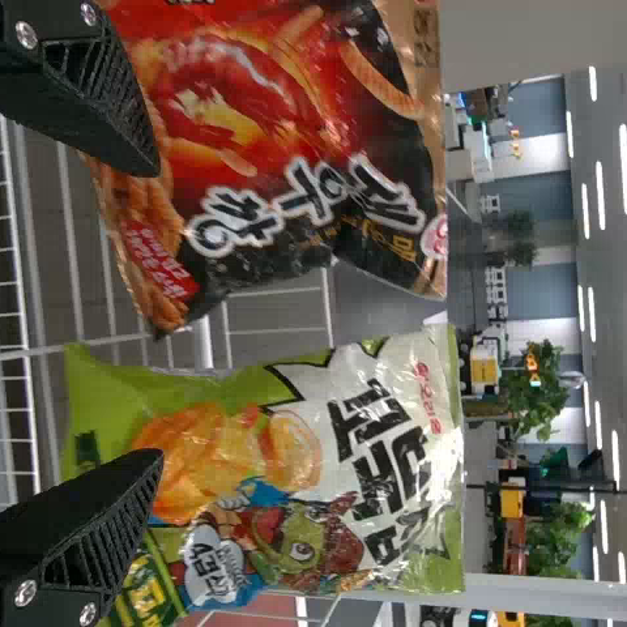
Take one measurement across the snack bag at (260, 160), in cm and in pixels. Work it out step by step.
Physical span ≈ 18.4 cm
Endpoints: (91, 167), (443, 153)
Span in the image = √((443 − 91)² + (167 − 153)²) = 352 px
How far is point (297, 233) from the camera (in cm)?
28.1
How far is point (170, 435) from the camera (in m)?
0.249
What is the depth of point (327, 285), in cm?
34.6
